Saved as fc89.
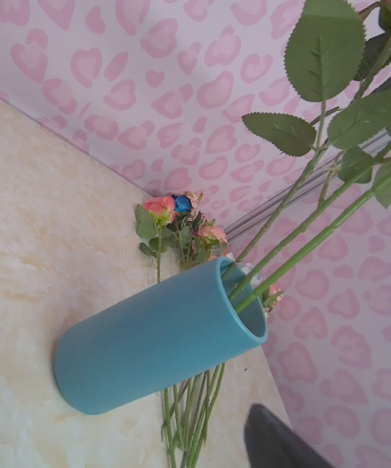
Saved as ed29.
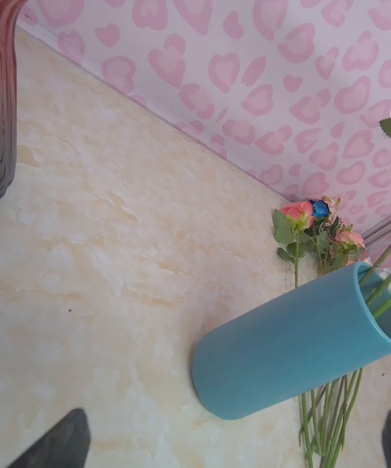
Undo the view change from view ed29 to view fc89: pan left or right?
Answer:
left
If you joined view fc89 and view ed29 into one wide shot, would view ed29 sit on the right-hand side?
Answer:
no
